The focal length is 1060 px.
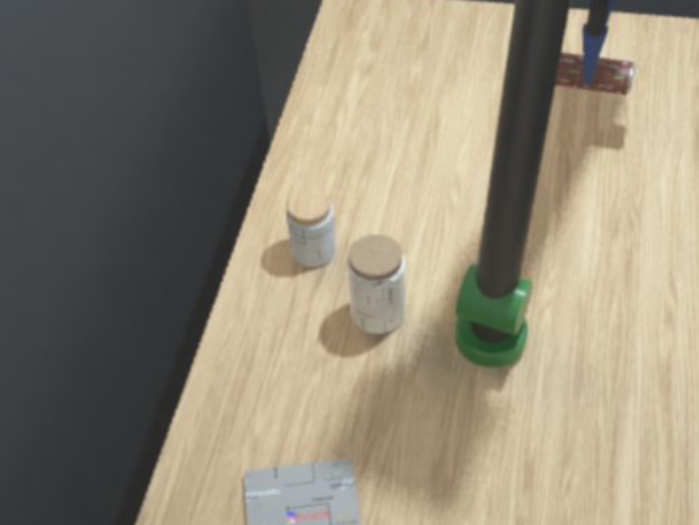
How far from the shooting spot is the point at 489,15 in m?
2.03

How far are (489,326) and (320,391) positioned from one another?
259 mm

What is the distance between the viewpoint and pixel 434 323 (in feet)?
5.22

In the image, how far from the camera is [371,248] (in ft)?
4.93

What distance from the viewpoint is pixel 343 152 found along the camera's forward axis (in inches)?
71.80

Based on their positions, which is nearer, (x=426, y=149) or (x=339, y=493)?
(x=339, y=493)

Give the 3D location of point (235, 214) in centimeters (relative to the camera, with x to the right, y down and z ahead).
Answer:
(-24.9, -10.3, 229.6)

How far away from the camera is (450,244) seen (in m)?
1.68

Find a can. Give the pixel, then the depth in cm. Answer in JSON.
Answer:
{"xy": [601, 75], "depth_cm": 167.4}

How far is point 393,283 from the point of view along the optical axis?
1.49 metres

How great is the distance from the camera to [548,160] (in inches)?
70.32

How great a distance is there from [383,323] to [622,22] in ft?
2.71

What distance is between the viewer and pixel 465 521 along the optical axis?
4.569 ft

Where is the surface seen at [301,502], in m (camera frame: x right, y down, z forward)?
(-0.063, 0.320, 1.408)

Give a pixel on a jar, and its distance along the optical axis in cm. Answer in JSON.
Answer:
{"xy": [376, 283], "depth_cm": 148.6}

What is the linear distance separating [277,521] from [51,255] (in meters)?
0.47

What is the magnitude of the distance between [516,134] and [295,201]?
434 mm
